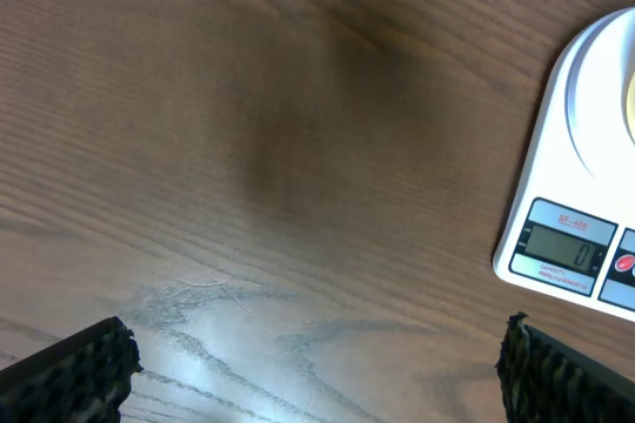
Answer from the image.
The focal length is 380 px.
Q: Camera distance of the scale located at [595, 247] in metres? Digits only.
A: 0.265
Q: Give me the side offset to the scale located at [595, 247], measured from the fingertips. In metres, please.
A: right 0.193
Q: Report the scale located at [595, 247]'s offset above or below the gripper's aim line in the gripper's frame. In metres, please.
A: down 0.067
